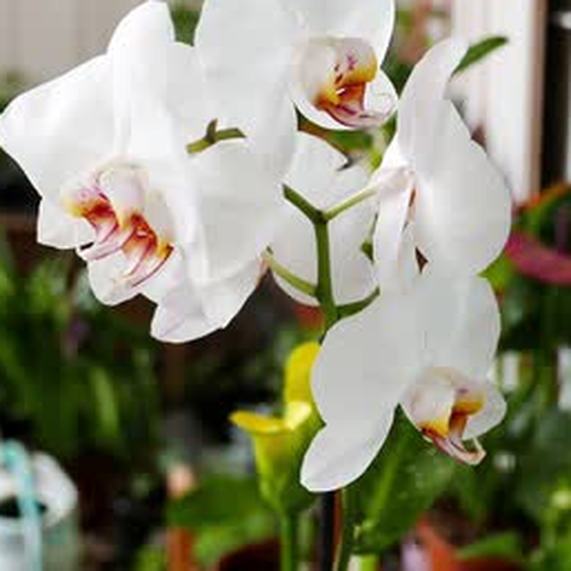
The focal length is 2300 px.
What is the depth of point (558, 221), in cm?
119.8
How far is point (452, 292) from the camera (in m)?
0.755
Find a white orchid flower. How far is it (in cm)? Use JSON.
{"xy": [149, 176], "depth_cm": 73.7}
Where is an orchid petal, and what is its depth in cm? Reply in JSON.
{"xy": [54, 123], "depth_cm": 74.9}
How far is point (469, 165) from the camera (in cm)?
73.6
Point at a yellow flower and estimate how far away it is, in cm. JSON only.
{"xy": [285, 436], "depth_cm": 83.9}
